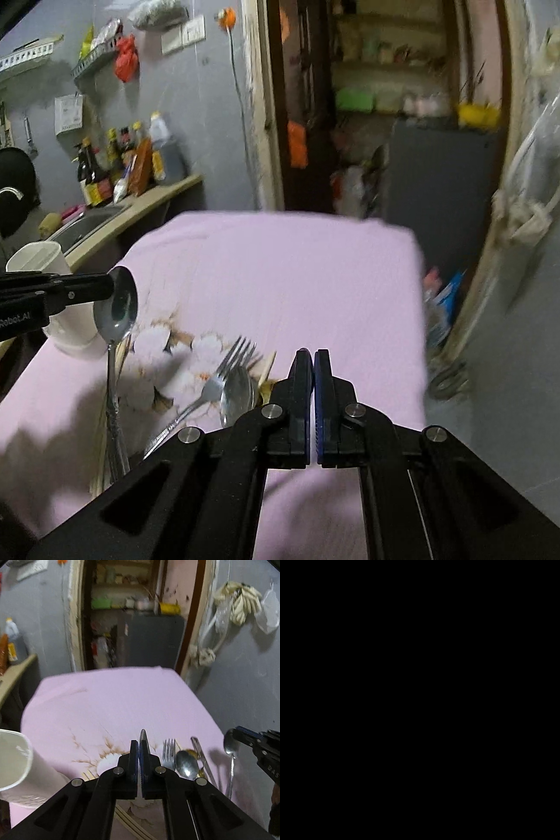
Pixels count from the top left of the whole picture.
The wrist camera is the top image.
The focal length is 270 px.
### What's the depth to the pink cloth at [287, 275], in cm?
33 cm

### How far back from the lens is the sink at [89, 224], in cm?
76 cm

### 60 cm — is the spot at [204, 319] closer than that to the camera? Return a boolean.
true

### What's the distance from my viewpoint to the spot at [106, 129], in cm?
81 cm

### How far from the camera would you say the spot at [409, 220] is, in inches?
40 in

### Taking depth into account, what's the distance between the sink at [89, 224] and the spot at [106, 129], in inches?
18 in

